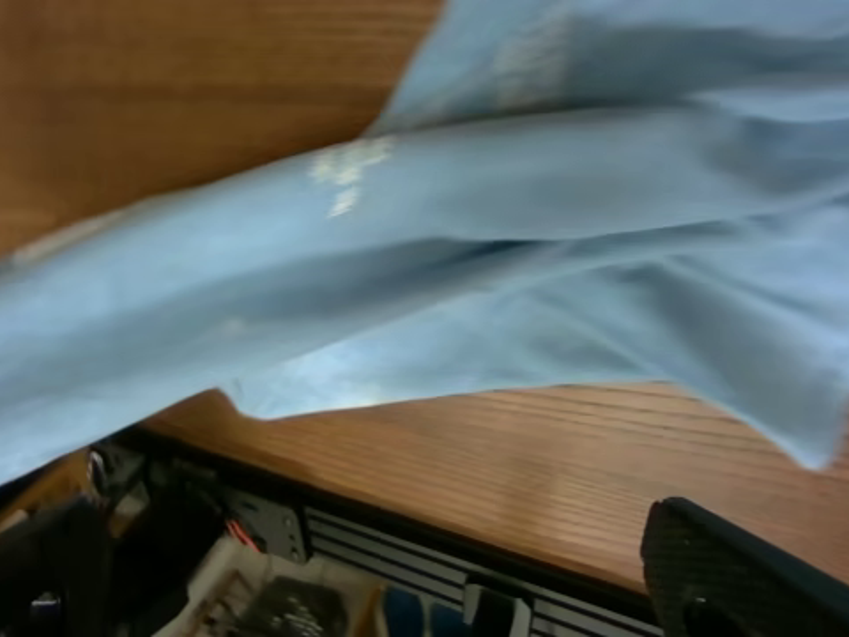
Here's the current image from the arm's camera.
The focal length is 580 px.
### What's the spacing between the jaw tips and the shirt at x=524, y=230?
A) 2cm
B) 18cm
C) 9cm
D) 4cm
B)

